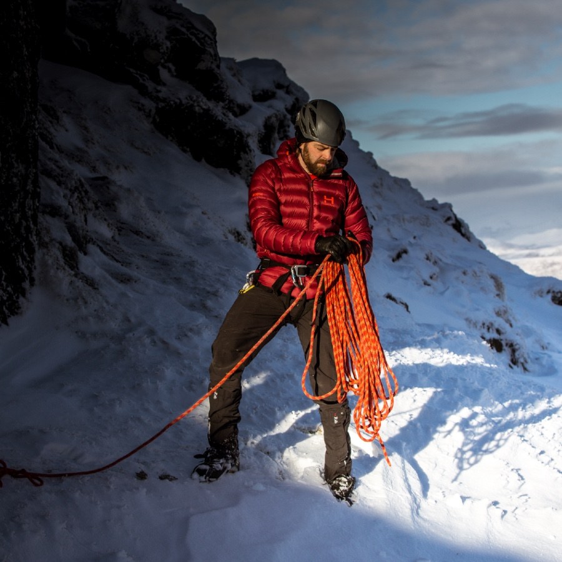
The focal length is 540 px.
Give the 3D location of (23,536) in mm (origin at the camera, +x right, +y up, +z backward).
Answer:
(-1285, -1272, -2705)

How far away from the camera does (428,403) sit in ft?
19.0

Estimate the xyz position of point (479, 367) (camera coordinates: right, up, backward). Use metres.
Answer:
(3.08, -1.34, -8.41)

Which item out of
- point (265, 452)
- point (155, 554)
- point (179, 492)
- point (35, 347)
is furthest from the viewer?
point (35, 347)

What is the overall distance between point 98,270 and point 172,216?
5.07 m

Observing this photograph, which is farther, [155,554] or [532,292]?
[532,292]

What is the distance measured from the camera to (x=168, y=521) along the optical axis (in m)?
3.11

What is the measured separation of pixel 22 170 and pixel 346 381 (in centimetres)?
392

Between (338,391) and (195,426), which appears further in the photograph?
(195,426)

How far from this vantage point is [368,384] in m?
3.70

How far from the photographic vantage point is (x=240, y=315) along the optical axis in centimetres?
367

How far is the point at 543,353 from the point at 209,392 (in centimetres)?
1511

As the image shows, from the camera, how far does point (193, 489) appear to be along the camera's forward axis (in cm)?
344

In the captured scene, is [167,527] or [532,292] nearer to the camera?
[167,527]

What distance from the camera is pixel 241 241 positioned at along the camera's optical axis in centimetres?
1313

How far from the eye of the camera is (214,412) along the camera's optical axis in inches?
148

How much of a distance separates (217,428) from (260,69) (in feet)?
93.2

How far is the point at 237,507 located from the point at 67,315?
3518 mm

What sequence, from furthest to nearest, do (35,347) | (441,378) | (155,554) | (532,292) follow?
(532,292) > (441,378) > (35,347) > (155,554)

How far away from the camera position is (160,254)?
9281 mm

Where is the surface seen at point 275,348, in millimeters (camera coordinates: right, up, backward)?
(-76, -872, -6977)

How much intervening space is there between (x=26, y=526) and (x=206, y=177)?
41.9ft

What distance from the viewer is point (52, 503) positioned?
9.86 feet
